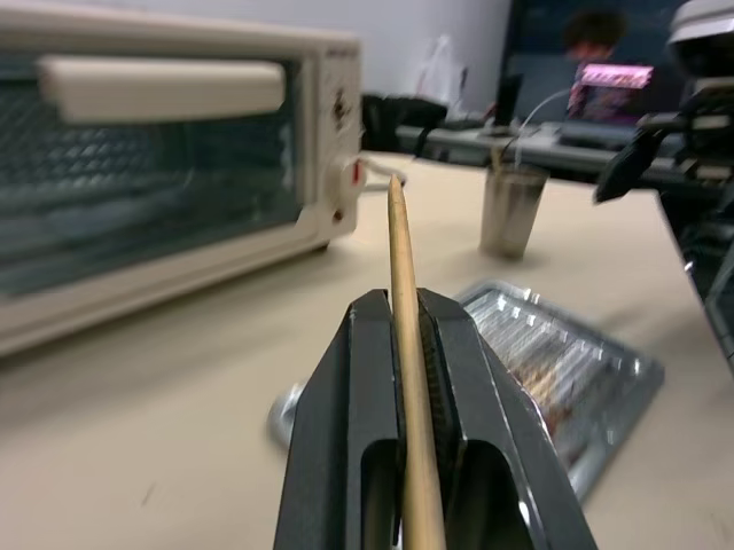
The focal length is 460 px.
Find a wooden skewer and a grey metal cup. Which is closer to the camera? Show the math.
Wooden skewer: at (424, 533), depth: about 6.0 cm
Grey metal cup: at (513, 194), depth: about 44.4 cm
Compare the depths: 6.0 < 44.4
Answer: wooden skewer
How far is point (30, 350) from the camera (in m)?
0.308
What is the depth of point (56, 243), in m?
0.312
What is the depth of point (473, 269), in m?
0.456
